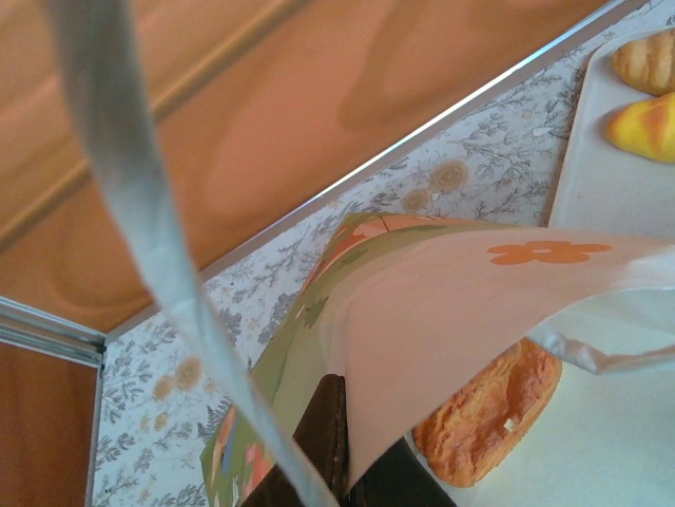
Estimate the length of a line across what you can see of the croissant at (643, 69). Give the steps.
True size: about 4.3 cm
Endpoints: (643, 38), (643, 91)
Size in pixels = 91 - 38 = 53 px
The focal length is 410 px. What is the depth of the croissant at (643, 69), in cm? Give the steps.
Distance = focal length * true size / size in pixels = 410 * 4.3 / 53 = 33.3 cm
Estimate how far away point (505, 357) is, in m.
0.253
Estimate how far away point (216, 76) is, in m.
0.394
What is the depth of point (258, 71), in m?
0.401
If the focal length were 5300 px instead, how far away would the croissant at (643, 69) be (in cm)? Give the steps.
Distance = focal length * true size / size in pixels = 5300 * 4.3 / 53 = 430.0 cm
